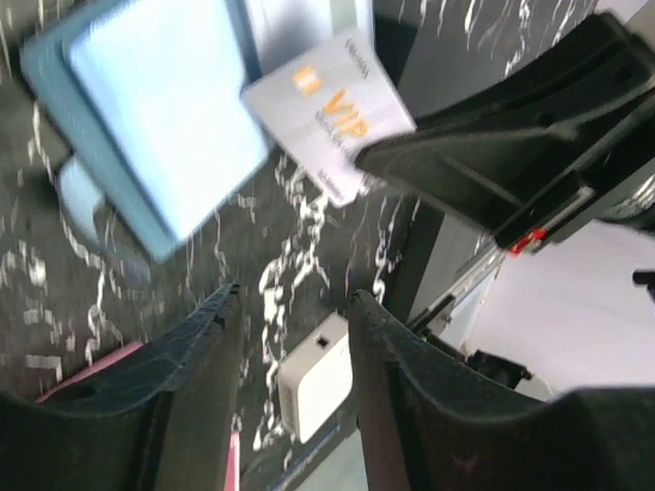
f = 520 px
the spot at (x=201, y=234) minus the spot at (x=8, y=382) depth: 5.0 cm.
sensor-to-spot at (x=126, y=163) distance: 17.8 cm.
the spot at (x=495, y=361) depth value: 61.0 cm.
depth reading for the spot at (x=605, y=40): 21.9 cm.
distance from camera to the spot at (x=589, y=154): 22.8 cm.
the spot at (x=638, y=364) observed depth: 79.4 cm.
